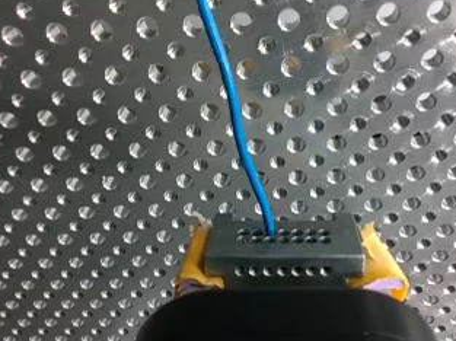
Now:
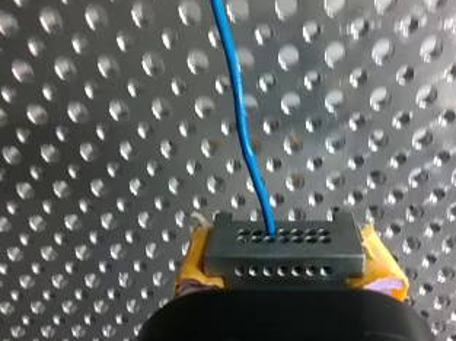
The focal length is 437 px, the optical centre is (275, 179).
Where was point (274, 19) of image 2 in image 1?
out of view
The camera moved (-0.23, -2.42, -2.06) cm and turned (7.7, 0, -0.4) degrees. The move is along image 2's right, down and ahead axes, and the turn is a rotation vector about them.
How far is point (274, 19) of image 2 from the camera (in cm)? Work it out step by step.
In image 1: out of view, so can't triangulate
Depth by eye ~ 18.3 cm
